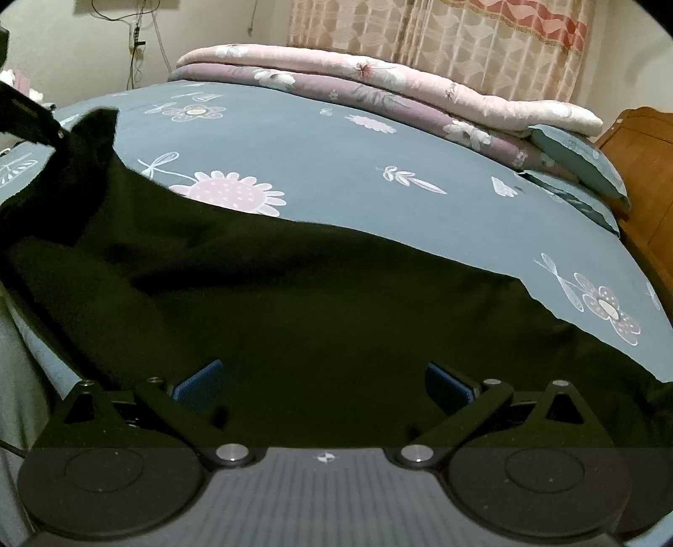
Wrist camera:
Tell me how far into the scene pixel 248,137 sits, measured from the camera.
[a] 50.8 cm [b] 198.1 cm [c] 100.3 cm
a
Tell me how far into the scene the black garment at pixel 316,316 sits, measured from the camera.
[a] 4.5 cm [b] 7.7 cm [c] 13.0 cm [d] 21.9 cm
d
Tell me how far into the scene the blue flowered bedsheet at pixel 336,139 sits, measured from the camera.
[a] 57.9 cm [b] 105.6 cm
a
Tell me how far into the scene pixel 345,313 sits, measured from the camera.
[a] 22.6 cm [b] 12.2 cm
a
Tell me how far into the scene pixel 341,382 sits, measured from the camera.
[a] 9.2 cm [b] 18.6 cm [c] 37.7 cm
b
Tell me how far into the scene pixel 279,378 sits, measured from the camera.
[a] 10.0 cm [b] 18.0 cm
b
